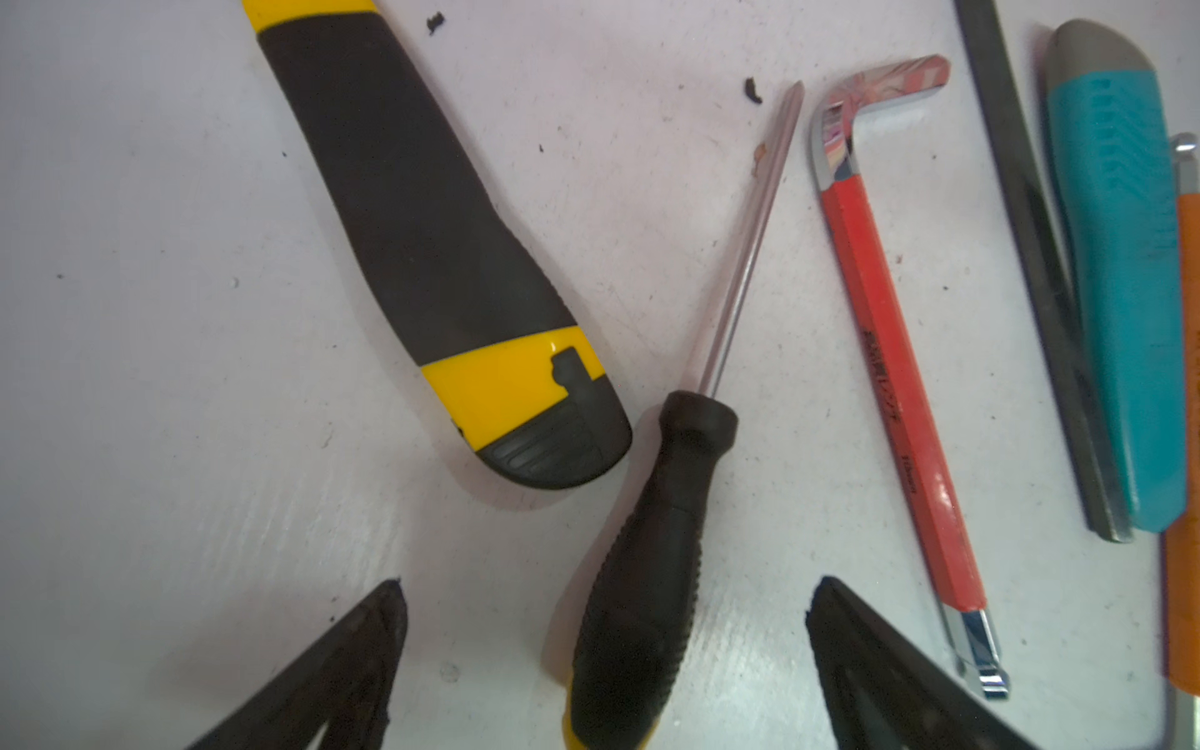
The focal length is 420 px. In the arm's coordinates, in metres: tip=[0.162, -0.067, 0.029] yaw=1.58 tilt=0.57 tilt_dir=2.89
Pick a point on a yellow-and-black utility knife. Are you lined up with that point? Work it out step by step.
Yellow-and-black utility knife: pixel (477, 314)
Going straight down, the gripper lands at: (595, 598)
Offset right in the picture ≈ -0.028 m
Offset up in the picture ≈ 0.063 m
Picture right, in the arm's axes = (cos(yaw), sin(yaw)) = (cos(1.58), sin(1.58)) = (-0.009, 1.000)
Picture up, in the arm's axes = (-sin(yaw), cos(yaw)) = (-1.000, -0.009)
Move = offset right × picture right + offset up × picture up = -0.028 × (-0.009, 1.000) + 0.063 × (-1.000, -0.009) = (-0.063, -0.029) m
Target = tip + move = (0.162, -0.067) + (-0.063, -0.029) = (0.099, -0.096) m
Distance to move = √((-0.063)² + (-0.029)²) = 0.069 m
Lined up (within 0.02 m)? 0.069 ≥ 0.02, so no
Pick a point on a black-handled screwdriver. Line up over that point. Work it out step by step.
Black-handled screwdriver: pixel (635, 629)
Going straight down, the gripper lands at: (595, 598)
Offset right in the picture ≈ 0.009 m
Offset up in the picture ≈ -0.005 m
Picture right, in the arm's axes = (cos(yaw), sin(yaw)) = (cos(1.58), sin(1.58)) = (-0.009, 1.000)
Picture up, in the arm's axes = (-sin(yaw), cos(yaw)) = (-1.000, -0.009)
Move = offset right × picture right + offset up × picture up = 0.009 × (-0.009, 1.000) + (-0.005) × (-1.000, -0.009) = (0.005, 0.009) m
Target = tip + move = (0.162, -0.067) + (0.005, 0.009) = (0.167, -0.058) m
Distance to move = √(0.005² + 0.009²) = 0.010 m
Already lined up (within 0.02 m)? 0.010 < 0.02, so yes
